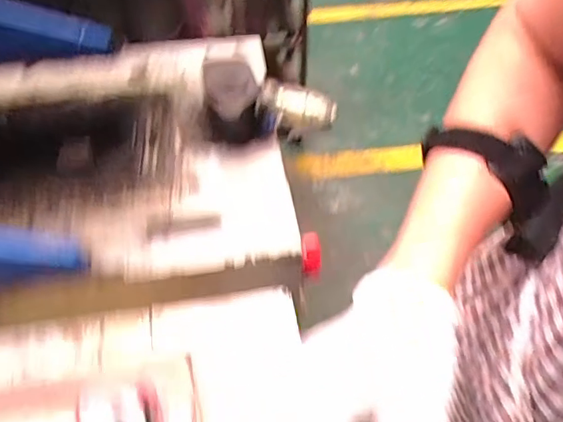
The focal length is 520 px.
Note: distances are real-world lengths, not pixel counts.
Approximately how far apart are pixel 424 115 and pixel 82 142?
1688mm

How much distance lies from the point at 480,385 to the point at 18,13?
714 mm

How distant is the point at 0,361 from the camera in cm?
45.7

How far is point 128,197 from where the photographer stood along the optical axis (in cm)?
57.5

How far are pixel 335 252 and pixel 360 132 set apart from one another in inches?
23.11

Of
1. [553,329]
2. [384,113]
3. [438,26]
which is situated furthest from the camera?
[438,26]

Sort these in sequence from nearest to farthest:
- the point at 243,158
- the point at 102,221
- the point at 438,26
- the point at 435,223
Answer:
the point at 435,223 < the point at 102,221 < the point at 243,158 < the point at 438,26

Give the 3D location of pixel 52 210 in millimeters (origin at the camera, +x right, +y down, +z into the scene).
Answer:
(-248, 0, 562)

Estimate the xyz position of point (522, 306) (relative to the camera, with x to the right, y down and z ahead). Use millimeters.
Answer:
(176, 70, 379)

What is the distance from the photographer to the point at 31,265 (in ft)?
1.578

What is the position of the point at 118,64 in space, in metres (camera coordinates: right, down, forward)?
(-0.235, -0.211, 0.745)

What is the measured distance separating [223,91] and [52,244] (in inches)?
10.15

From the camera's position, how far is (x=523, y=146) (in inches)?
13.49

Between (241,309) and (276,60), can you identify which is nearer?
(241,309)

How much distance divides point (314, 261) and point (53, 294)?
11.54 inches

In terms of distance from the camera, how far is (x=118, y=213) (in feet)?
1.835

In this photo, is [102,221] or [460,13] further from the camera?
[460,13]

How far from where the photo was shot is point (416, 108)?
7.042 feet

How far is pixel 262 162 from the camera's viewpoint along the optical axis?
2.022ft

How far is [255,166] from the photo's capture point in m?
0.614

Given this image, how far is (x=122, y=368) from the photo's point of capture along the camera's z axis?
1.533 feet

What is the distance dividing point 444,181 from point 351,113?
1.773 metres

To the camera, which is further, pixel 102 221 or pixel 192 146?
pixel 192 146
